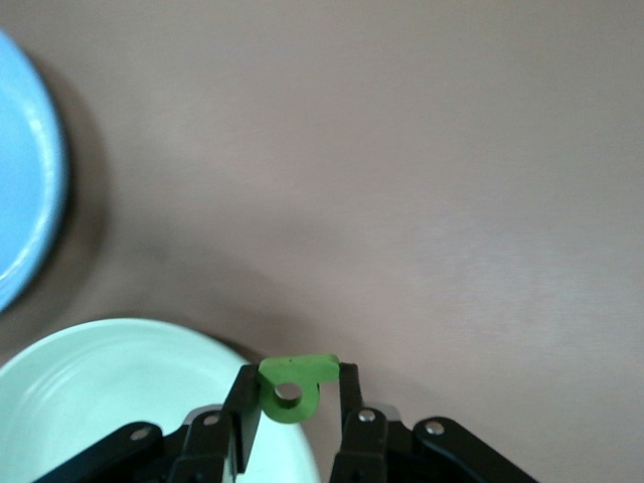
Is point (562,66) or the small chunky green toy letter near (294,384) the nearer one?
small chunky green toy letter near (294,384)

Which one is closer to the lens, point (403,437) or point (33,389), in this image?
point (403,437)

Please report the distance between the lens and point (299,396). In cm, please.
15.3

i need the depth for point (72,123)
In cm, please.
23.1

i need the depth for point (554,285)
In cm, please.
21.4

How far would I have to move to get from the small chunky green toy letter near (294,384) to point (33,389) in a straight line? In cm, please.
15.9

